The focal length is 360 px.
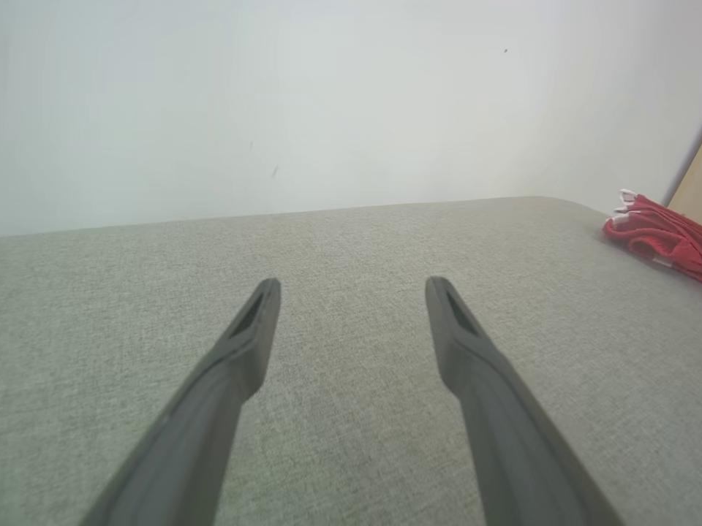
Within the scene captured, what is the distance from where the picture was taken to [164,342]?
0.178 m

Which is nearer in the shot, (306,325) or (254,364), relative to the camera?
(254,364)

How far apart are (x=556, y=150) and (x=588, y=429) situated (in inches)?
29.53

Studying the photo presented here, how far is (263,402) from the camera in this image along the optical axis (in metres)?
0.156

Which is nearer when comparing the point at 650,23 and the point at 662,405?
the point at 662,405

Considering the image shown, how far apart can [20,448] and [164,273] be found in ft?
0.411

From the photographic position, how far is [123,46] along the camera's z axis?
1.250 feet

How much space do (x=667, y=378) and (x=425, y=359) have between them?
15.9 centimetres

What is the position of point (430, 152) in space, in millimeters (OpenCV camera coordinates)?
(140, -194, 630)

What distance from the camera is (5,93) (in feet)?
1.150

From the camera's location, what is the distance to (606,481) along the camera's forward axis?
0.148 meters

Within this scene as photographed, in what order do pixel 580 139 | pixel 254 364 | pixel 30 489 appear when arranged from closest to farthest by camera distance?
1. pixel 254 364
2. pixel 30 489
3. pixel 580 139

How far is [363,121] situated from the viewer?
0.549m

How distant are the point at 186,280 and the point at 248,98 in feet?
1.069

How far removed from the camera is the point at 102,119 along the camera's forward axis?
0.402 m

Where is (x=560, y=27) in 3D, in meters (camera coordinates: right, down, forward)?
(0.367, -0.414, 0.618)

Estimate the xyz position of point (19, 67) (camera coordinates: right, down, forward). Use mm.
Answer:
(-338, -201, 348)

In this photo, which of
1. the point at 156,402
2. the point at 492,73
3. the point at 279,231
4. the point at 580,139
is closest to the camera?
the point at 156,402

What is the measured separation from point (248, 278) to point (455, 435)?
0.157 metres

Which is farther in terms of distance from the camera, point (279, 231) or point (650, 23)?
point (650, 23)

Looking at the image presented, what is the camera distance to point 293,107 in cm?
49.4

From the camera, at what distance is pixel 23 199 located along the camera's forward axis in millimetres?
398

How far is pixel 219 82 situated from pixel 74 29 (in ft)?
0.493
